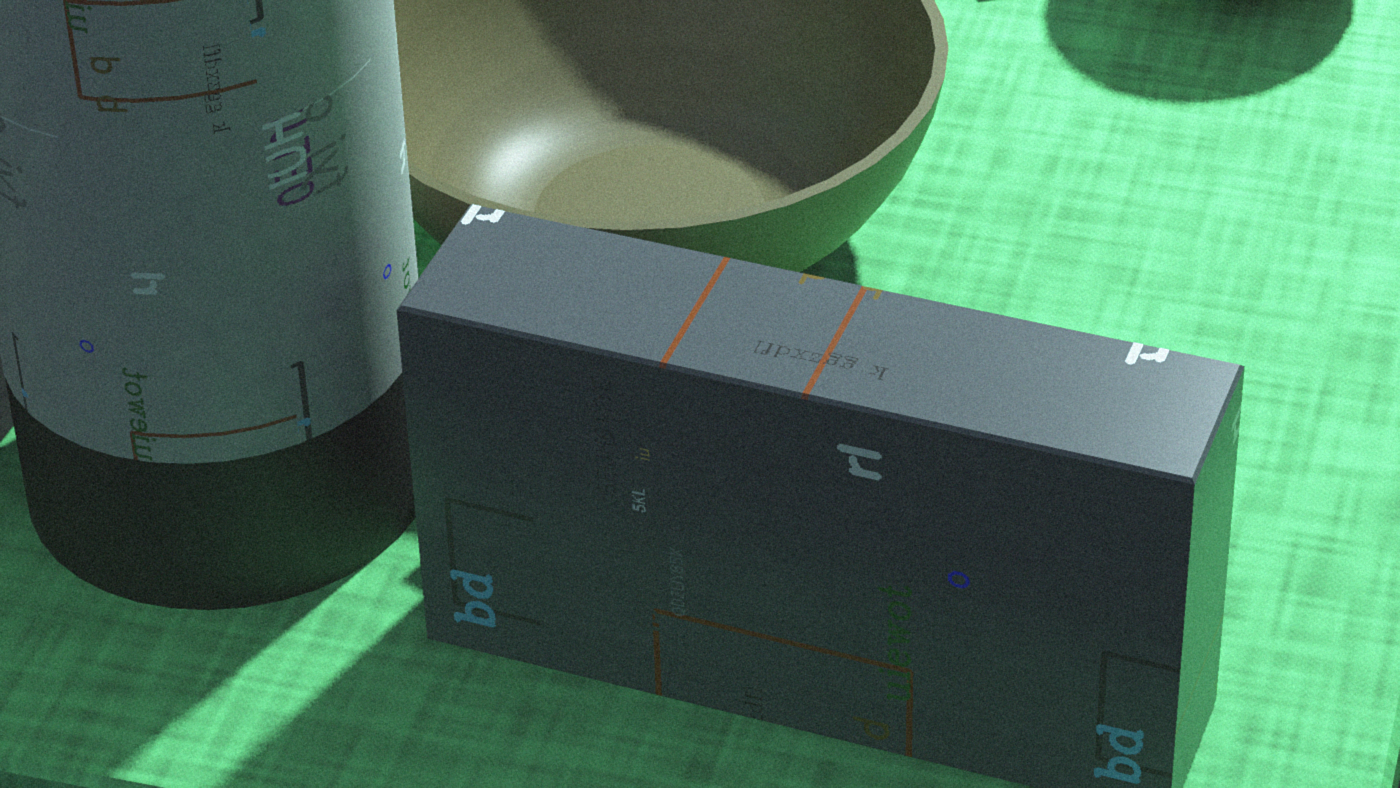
**Can you measure pixel (290, 246) to the box at (821, 502)? Round it.**
Approx. 0.12 m.

**Estimate how far the bowl at (669, 115) lies from pixel (765, 606) in the physical scene. Round it.**
Approx. 0.21 m.

**Distance of the bowl at (669, 115) from the lens? Round it.**
Approx. 0.91 m.

